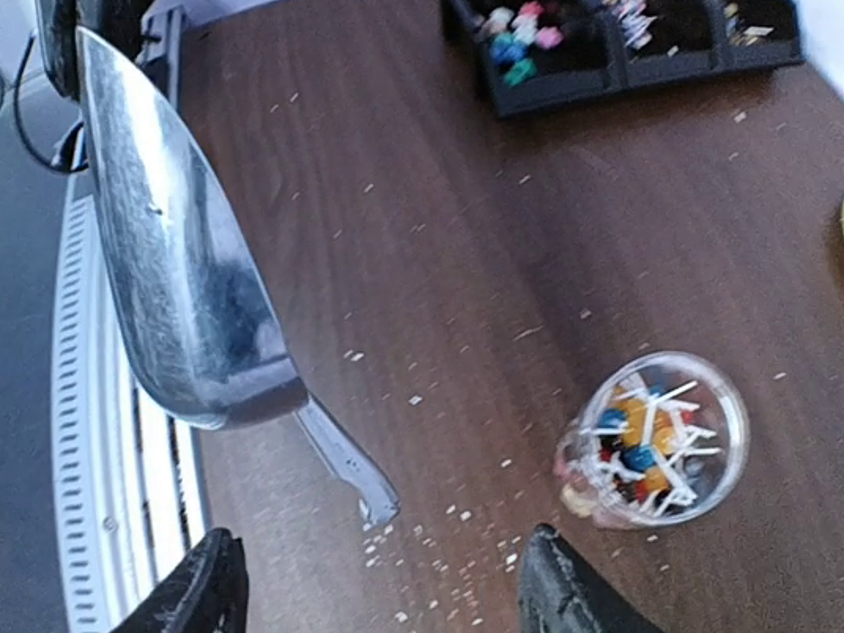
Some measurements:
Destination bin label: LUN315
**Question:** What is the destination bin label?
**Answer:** The destination bin label is LUN315.

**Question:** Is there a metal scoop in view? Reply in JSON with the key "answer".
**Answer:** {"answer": "yes"}

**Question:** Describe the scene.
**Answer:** A shiny metal scoop is held over a dark brown wooden surface scattered with small pale bits. A clear cup filled with colorful pieces and white sticks stands to the right, and a black tray with compartments of small items is at the top. Dark gripper fingers show at the bottom edge.

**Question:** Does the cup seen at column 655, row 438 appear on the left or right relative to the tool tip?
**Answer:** right

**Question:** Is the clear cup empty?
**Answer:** No, it has colorful pieces and white sticks in it.

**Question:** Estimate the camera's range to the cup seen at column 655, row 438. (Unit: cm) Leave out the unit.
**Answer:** 25.2

